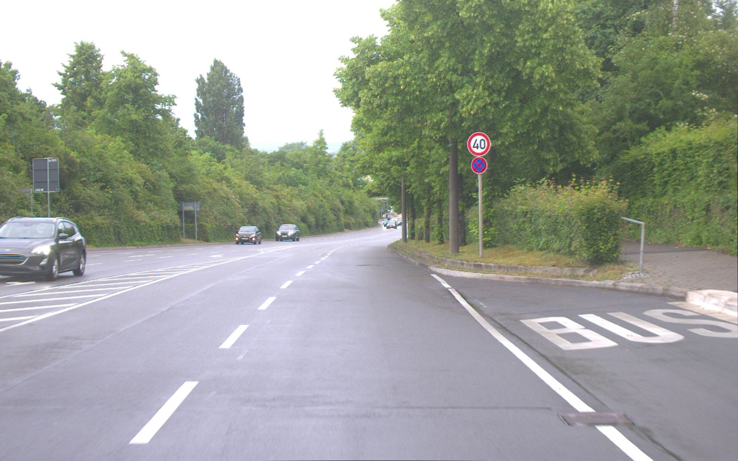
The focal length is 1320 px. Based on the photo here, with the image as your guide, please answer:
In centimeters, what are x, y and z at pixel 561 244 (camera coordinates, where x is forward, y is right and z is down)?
(2859, 423, 41)

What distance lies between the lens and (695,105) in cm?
3795

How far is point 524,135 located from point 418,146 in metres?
15.1

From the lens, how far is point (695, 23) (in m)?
40.5

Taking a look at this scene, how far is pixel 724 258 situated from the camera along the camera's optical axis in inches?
1009

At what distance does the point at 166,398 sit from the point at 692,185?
2308 cm

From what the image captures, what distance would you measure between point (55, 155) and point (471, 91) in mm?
40409

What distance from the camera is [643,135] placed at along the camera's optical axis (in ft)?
127

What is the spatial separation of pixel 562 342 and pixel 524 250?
18.7 meters

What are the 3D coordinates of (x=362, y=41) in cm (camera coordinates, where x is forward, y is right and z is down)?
(3685, -11, -512)

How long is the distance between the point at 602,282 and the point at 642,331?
754cm

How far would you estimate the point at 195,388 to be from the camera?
36.6 feet

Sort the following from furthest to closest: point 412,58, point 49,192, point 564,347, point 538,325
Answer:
point 49,192, point 412,58, point 538,325, point 564,347

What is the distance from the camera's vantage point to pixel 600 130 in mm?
36373

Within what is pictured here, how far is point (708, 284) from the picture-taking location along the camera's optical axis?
2090 centimetres

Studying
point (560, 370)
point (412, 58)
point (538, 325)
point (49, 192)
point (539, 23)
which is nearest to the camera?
point (560, 370)

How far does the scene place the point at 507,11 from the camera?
1347 inches

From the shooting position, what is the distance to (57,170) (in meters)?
63.6

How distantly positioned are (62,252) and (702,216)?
1458 cm

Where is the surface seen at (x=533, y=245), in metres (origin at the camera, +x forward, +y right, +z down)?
(33.03, 4.18, 0.49)

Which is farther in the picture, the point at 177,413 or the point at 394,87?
the point at 394,87

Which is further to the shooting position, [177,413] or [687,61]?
[687,61]

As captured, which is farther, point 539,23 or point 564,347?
point 539,23
